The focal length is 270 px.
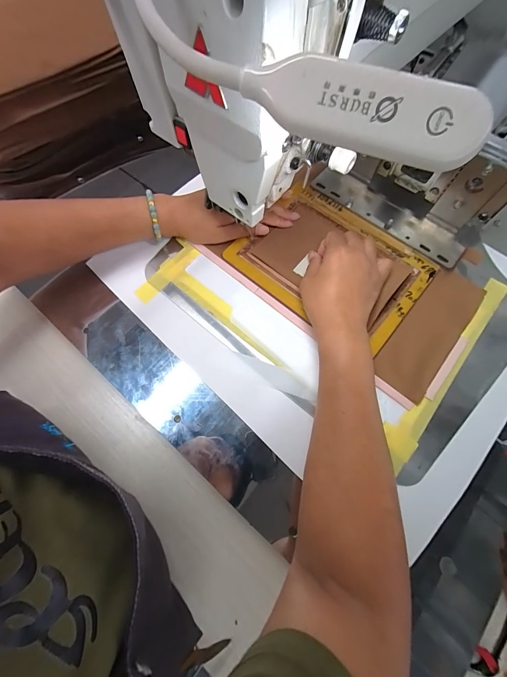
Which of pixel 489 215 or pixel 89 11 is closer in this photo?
pixel 489 215

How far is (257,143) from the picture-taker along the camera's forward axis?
192mm

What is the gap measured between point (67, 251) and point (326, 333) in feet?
0.993

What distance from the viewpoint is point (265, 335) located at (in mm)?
329

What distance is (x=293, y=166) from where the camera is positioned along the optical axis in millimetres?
247

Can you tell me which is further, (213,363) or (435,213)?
(435,213)

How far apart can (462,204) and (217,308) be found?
32.5 centimetres

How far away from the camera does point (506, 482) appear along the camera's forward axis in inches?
17.84

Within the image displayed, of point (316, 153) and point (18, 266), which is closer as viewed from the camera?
point (316, 153)

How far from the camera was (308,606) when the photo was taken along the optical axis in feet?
0.622

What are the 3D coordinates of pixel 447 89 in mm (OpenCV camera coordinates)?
(77, -99, 109)

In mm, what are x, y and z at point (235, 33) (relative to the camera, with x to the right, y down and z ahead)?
(-10, -167, 150)

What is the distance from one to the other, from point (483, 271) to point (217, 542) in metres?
0.456

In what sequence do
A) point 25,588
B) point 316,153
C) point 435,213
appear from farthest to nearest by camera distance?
point 435,213 > point 316,153 > point 25,588

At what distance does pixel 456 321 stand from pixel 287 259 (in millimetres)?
220

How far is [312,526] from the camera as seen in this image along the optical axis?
0.225 m

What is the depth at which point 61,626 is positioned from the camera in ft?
0.479

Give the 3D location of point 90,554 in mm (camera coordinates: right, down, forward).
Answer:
(-107, 142, 179)

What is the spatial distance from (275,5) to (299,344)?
0.846 ft

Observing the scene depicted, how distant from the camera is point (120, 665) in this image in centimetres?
15.1

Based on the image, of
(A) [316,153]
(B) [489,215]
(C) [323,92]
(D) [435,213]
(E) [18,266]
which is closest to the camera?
(C) [323,92]

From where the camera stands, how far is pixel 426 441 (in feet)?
0.948

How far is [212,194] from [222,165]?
0.172 ft
